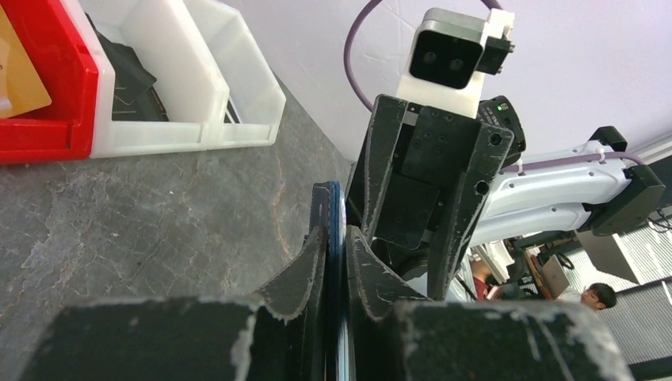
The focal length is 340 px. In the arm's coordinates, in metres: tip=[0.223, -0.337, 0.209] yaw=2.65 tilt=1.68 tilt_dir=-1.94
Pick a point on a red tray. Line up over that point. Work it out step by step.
Red tray: at (45, 135)
Where the gripper would land: (122, 362)
Offset right in the image ≈ -0.123 m
Offset up in the image ≈ 0.096 m
Image right, in the arm's axes = (cos(yaw), sin(yaw)) = (cos(2.65), sin(2.65)) = (-0.882, 0.472)
Image up, in the arm's axes = (-sin(yaw), cos(yaw)) = (-0.472, -0.882)
Move = offset right * image right + offset up * image up = -0.123 * (-0.882, 0.472) + 0.096 * (-0.472, -0.882) = (0.063, -0.143) m
Target = tip + move = (0.223, -0.337) + (0.063, -0.143) = (0.286, -0.480) m
Distance to move = sqrt(0.063^2 + (-0.143)^2) = 0.156 m
Lined up to begin with (within 0.02 m)? 0.156 >= 0.02, so no
